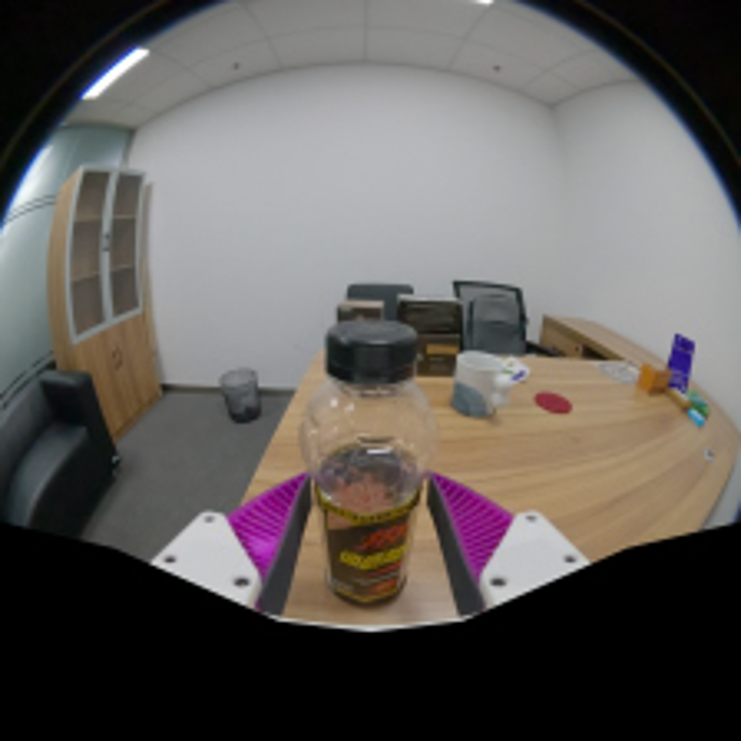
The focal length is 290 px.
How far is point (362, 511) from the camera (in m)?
0.12
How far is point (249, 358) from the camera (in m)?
1.97
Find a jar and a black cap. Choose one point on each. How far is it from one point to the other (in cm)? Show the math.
Jar: at (368, 435), depth ≈ 10.8 cm
Black cap: at (362, 352), depth ≈ 10.2 cm
Gap in the image plane ≈ 3.1 cm
Depth gap = 10.8 - 10.2 = 0.6 cm
Total distance = √(gap in the image plane² + depth gap²) = √(3.1² + 0.6²) = 3.2 cm
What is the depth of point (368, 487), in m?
0.11
